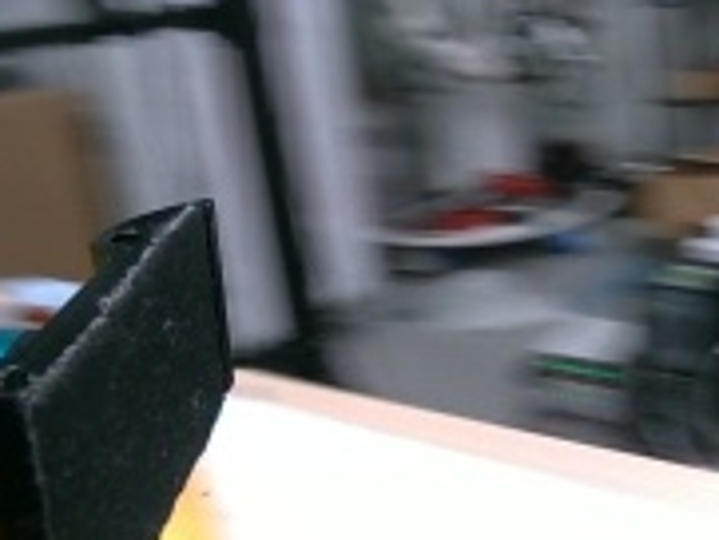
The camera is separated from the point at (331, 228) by 8.7 feet.
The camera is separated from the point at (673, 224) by 9.0 feet.
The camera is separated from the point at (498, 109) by 11.3 feet.
